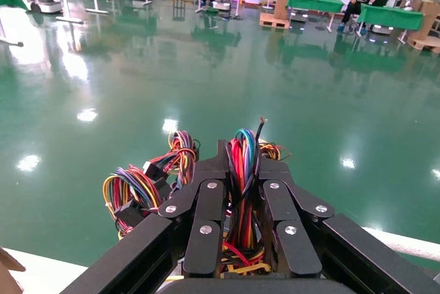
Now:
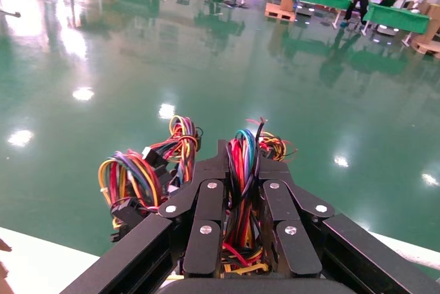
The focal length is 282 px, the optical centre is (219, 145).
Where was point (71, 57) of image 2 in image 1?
[73, 80]
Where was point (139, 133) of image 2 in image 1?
[142, 149]
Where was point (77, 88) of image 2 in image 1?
[81, 110]
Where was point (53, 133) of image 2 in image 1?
[59, 155]
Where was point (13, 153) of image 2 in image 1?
[22, 178]
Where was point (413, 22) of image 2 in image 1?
[407, 19]
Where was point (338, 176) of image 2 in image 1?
[345, 178]
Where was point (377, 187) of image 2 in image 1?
[385, 185]
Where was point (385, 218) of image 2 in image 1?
[394, 216]
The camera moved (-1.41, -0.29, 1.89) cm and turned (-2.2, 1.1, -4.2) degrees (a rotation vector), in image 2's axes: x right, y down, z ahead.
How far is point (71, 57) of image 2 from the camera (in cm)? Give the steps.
Match in image 1: (73, 80)
Lens distortion: small
Corrected for the turn = (73, 80) rotated by (2.2, -1.1, 4.2) degrees = (70, 57)
Shift in x = 70 - 71 = -1 px, too small to triangulate
Depth ≈ 265.8 cm
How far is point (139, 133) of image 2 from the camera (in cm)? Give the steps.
Match in image 1: (142, 149)
Lens distortion: small
Corrected for the turn = (142, 149) rotated by (2.2, -1.1, 4.2) degrees = (136, 132)
Shift in x = 136 - 139 = -3 px, too small to triangulate
Depth ≈ 195.8 cm
